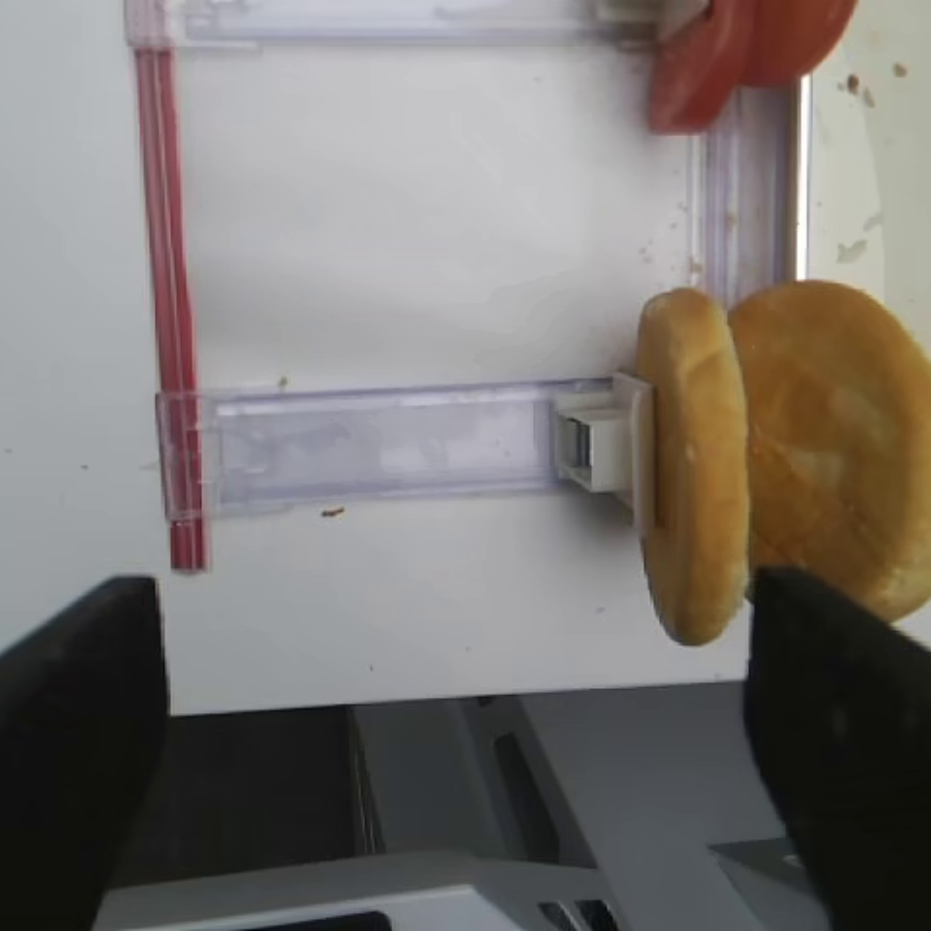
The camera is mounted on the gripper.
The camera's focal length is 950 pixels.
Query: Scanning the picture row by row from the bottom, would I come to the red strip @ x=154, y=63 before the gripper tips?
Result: No.
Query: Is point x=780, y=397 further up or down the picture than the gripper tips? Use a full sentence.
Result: Point x=780, y=397 is further up in the picture.
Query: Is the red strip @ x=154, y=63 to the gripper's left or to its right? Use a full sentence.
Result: The side of the gripper that the red strip @ x=154, y=63 is on is the left.
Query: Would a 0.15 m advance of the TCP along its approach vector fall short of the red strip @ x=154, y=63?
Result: Yes.
